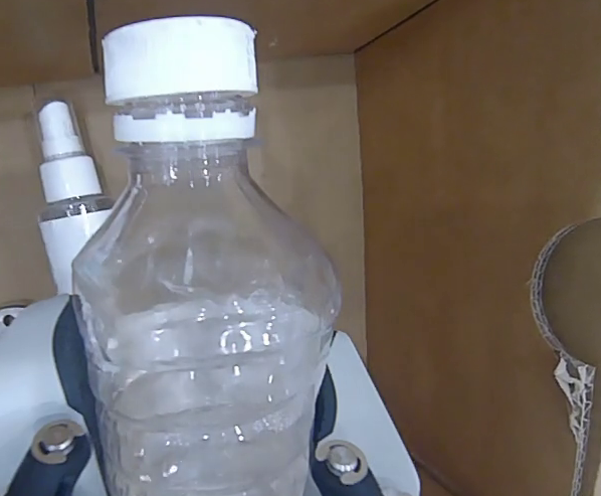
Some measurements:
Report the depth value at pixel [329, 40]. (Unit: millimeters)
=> 268 millimeters, roughly.
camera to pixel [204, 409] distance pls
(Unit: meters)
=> Depth: 0.094 meters.
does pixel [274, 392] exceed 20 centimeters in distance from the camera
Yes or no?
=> No.
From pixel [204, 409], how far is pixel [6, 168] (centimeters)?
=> 20.7 centimeters
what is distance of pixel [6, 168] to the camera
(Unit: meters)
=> The depth is 0.234 meters.
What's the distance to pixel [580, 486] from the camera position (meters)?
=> I'd say 0.195 meters.
